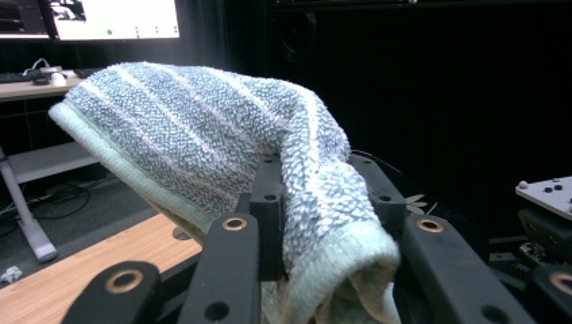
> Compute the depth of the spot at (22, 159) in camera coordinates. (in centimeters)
I'd estimate 141.4 cm.
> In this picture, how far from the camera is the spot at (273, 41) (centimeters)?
Roughly 142.7 cm.
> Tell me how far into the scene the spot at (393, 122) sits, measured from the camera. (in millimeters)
1158 mm from the camera.
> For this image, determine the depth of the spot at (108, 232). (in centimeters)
Its depth is about 148.4 cm.
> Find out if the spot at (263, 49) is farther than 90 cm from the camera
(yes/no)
Yes
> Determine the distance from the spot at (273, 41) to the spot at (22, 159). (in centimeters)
Approximately 135.2 cm.
